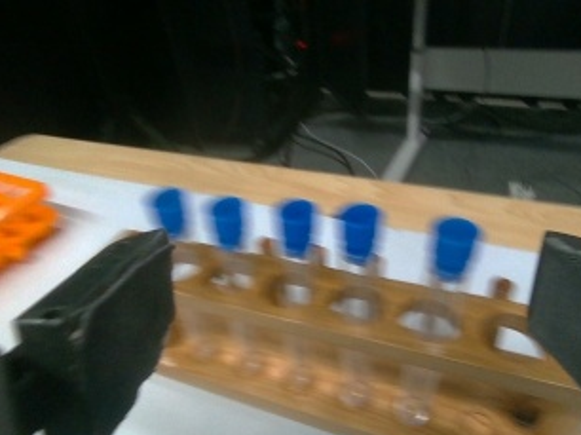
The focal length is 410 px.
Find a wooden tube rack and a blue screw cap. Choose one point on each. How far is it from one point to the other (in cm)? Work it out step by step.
Wooden tube rack: pixel (511, 407), depth ≈ 20.2 cm
Blue screw cap: pixel (361, 215), depth ≈ 15.0 cm
Difference in the image plane ≈ 12.3 cm
Depth difference = 20.2 − 15.0 = 5.2 cm
Distance = √(difference in the image plane² + depth difference²) = √(12.3² + 5.2²) = 13.4 cm
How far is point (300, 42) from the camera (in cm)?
202.2
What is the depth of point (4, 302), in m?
0.316
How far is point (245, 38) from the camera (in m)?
1.460
